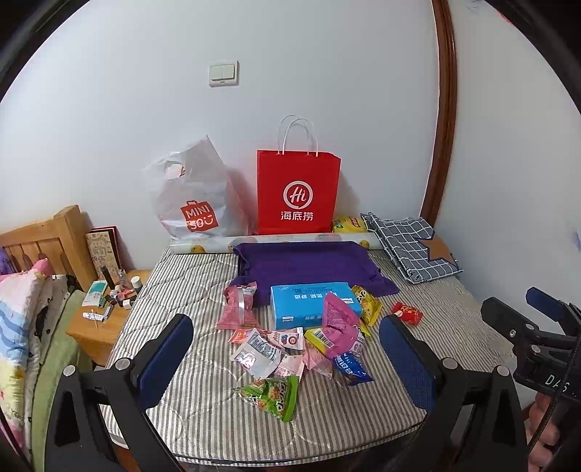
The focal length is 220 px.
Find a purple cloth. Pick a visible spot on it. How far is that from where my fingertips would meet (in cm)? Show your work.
Where the fingertips would meet: at (286, 310), depth ≈ 13.1 cm
Purple cloth: at (269, 264), depth ≈ 57.3 cm
Forward = object depth - fingertip depth = 57.3 - 13.1 = 44.2 cm
Right of the fingertips ≈ -4.4 cm
Down from the fingertips ≈ -0.4 cm
Total distance = √(forward² + right² + down²) = √(44.2² + (-4.4)² + (-0.4)²) = 44.4 cm
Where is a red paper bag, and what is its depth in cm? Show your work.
Pixel: (295, 182)
Edge pixels: (257, 188), (337, 188)
Span in the image = 337 - 257 = 80 px
Physical span ≈ 22.7 cm
Depth = focal length × physical span / span in the image = 220 × 22.7 / 80 = 62.4 cm
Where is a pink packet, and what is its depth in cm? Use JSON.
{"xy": [236, 313], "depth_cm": 37.1}
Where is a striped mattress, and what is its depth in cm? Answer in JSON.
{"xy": [204, 423], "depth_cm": 22.4}
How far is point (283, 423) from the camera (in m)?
0.237
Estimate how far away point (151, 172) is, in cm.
48.5
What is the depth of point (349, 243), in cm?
63.9
